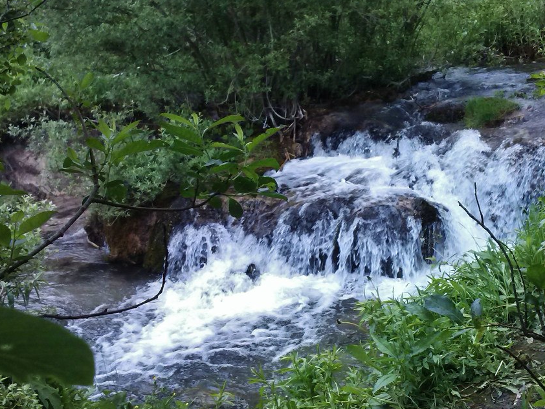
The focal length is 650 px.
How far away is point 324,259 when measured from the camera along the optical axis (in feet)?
25.7

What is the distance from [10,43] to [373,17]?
25.3 feet

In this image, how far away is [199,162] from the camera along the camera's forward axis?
1.70 meters

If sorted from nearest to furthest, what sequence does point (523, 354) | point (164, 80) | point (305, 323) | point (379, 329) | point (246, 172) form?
1. point (246, 172)
2. point (523, 354)
3. point (379, 329)
4. point (305, 323)
5. point (164, 80)

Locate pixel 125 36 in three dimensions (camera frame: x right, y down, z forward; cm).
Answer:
(-205, -235, 892)

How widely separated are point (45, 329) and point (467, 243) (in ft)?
25.2

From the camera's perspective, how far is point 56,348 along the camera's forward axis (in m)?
0.29

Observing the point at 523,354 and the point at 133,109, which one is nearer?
the point at 523,354

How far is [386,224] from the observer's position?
300 inches

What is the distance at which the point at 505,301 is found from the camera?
4.13 meters

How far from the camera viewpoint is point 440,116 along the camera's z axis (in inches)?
380

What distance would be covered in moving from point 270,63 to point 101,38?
2.40 meters

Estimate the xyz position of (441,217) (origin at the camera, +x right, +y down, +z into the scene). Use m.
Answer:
(1.98, 0.14, 7.67)

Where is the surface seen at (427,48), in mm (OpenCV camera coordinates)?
(2641, -2665, 11009)

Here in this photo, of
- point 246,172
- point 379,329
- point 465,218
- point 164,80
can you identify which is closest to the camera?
point 246,172

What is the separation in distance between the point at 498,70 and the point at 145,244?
6976 mm

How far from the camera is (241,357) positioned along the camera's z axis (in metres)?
6.06

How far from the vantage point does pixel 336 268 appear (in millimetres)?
7785

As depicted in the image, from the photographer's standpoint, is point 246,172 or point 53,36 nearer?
point 246,172

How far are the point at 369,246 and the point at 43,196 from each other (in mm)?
6024

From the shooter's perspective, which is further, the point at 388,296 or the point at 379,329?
the point at 388,296

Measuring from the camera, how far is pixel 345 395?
3691 millimetres

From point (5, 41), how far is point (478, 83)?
920 centimetres
